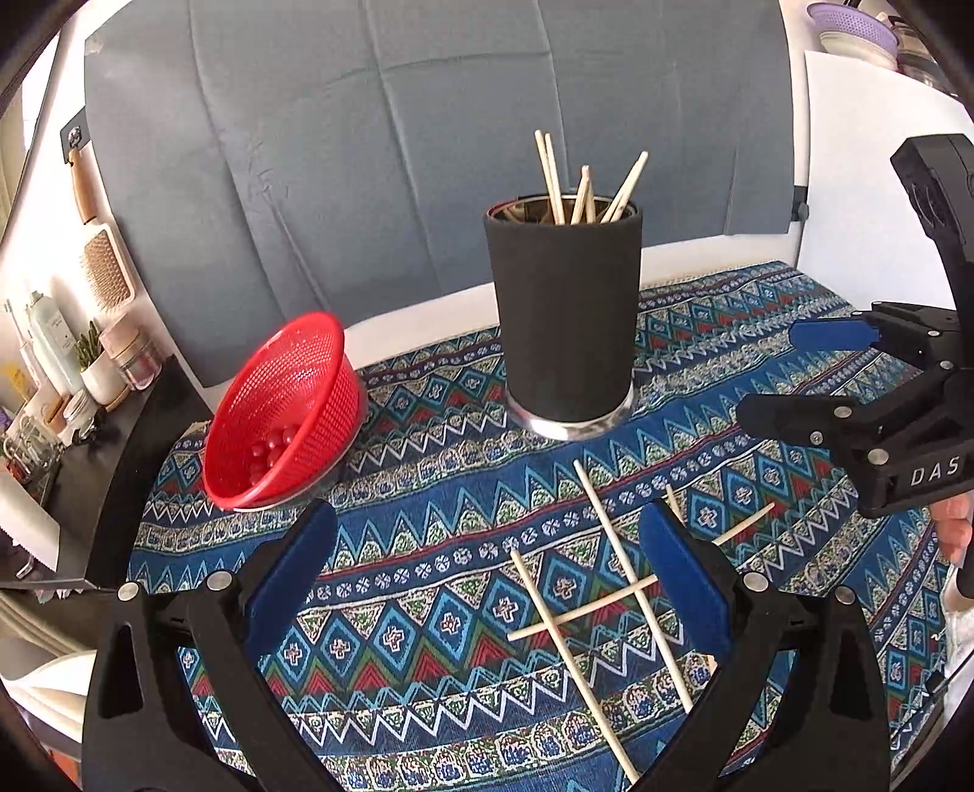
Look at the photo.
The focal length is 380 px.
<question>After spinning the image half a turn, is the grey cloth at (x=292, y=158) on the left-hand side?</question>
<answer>no</answer>
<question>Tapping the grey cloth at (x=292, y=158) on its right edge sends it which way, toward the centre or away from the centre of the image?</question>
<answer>away from the centre</answer>
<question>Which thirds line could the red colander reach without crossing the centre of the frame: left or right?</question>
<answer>left</answer>
